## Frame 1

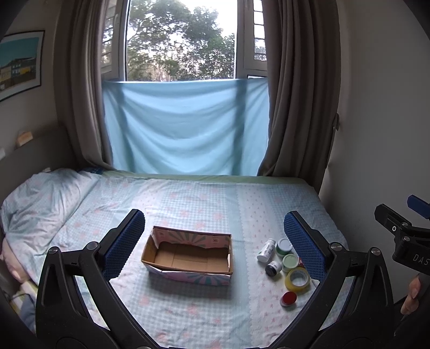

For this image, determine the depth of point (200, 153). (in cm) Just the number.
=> 125.9
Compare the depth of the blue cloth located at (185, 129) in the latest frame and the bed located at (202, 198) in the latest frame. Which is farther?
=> blue cloth
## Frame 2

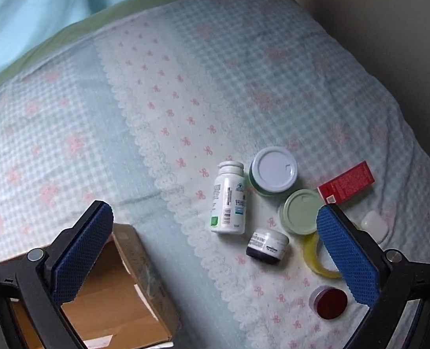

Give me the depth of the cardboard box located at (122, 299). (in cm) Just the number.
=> 33.2
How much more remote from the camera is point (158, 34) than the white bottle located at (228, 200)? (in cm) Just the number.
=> 11.9
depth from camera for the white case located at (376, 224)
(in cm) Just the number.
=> 34.9
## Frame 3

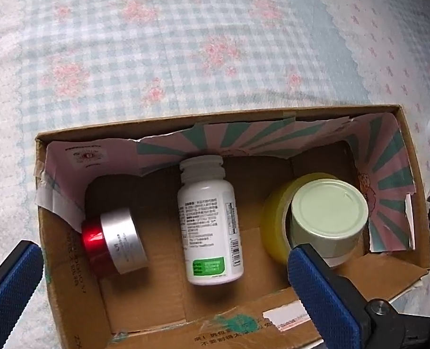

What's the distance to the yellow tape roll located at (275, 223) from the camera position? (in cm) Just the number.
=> 24.9
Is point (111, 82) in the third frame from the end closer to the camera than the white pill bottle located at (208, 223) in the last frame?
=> Nope
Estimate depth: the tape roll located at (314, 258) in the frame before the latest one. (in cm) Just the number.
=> 33.6
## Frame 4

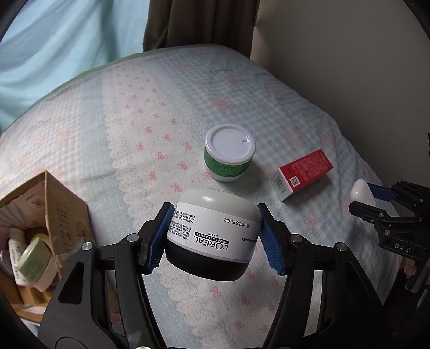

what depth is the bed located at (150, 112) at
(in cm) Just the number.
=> 30.4
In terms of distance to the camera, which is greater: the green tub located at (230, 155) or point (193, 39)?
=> point (193, 39)
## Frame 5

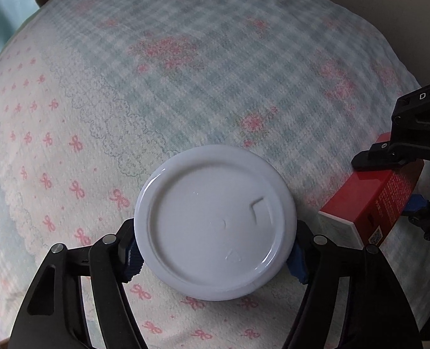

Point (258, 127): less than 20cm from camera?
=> Yep
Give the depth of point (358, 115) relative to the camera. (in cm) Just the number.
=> 11.2
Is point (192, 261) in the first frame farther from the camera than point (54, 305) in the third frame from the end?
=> Yep
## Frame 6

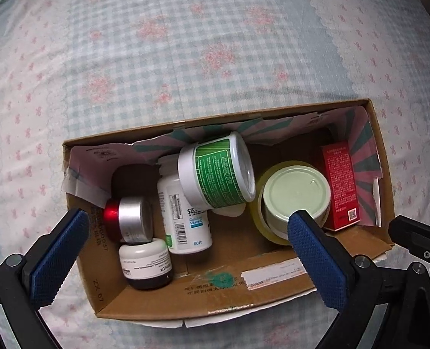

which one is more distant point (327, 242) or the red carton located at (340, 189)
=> red carton located at (340, 189)
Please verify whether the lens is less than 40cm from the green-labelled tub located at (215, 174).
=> Yep
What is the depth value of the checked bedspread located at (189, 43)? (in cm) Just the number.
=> 29.0
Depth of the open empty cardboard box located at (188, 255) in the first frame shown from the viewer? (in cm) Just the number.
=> 58.9
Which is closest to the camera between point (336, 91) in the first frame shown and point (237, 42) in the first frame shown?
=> point (336, 91) in the first frame shown
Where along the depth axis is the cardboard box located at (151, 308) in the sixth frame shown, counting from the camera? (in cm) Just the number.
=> 19.1
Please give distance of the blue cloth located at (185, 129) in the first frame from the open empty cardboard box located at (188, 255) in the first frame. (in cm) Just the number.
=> 86.2
